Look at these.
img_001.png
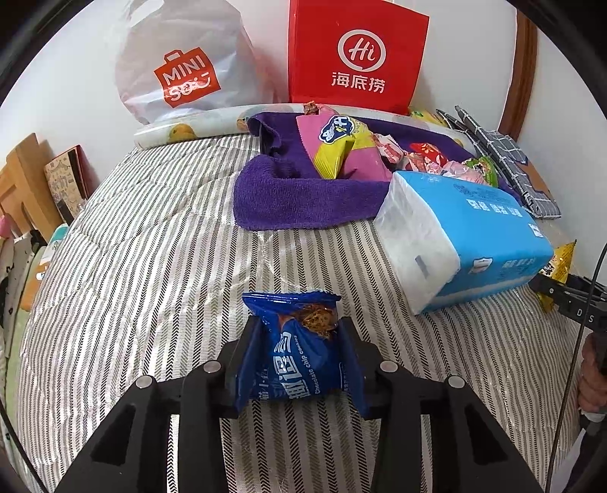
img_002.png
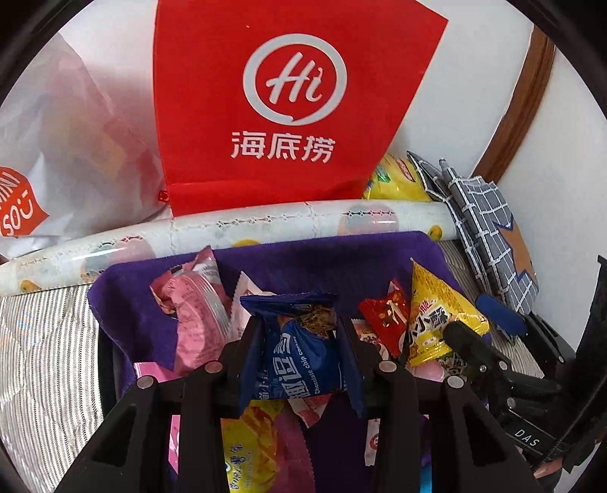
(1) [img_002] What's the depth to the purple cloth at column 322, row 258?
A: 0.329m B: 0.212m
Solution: B
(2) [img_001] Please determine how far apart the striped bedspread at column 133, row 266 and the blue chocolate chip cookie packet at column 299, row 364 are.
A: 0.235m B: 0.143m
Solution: B
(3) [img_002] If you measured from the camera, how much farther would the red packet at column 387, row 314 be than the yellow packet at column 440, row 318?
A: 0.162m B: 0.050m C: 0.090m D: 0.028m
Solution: D
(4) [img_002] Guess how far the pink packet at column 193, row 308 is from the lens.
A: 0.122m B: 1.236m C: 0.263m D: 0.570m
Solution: A
